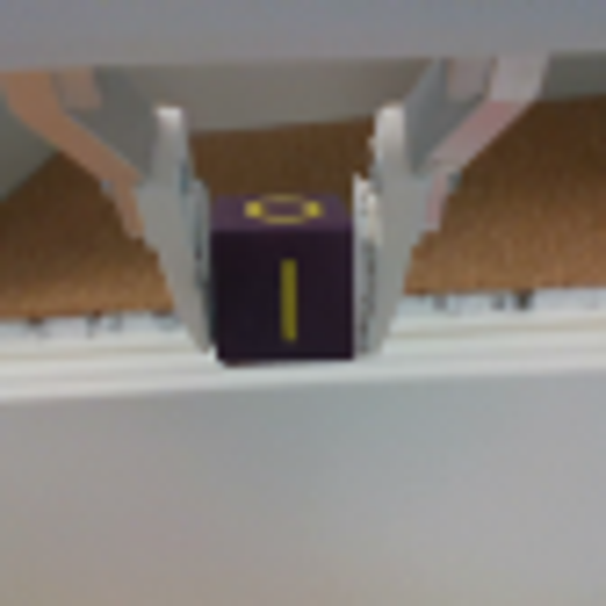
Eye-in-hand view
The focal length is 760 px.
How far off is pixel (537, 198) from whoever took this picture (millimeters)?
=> Approx. 397 mm
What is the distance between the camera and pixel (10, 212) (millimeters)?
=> Approx. 434 mm
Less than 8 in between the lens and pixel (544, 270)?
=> No
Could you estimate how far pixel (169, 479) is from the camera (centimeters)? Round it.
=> Approx. 33 cm
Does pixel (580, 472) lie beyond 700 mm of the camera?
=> No
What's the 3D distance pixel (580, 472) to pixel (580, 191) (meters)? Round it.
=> Approx. 0.16 m
